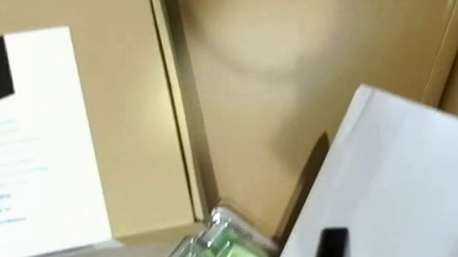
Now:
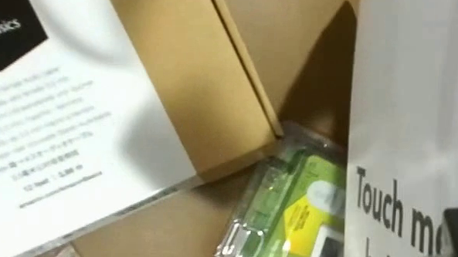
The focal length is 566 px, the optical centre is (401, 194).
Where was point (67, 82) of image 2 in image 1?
[18, 134]
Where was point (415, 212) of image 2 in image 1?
out of view
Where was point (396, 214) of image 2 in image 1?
out of view
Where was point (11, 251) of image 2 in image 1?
out of view
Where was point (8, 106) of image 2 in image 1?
out of view
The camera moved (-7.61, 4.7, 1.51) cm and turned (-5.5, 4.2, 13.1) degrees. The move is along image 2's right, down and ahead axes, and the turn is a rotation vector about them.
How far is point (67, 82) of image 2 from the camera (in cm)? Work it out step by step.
In image 1: (18, 134)
Lens distortion: small
With the camera's turn undone = (18, 134) rotated by (5.5, -4.2, -13.1) degrees = (-59, 174)
Disparity in x = -59 - 67 = -126 px
Pixels from centre = -59 - 401 = -460 px
Depth = (focal length * move right - pixels from centre * move ahead) / disparity = (566 * (-7.61) - (-460) * 1.51) / (-126) = (-4307.26 - (-694.6)) / (-126) = -3612.66 / (-126) = 28.7 cm
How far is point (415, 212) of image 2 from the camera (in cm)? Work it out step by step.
In image 1: out of view, so can't triangulate
Estimated depth ≈ 20.3 cm
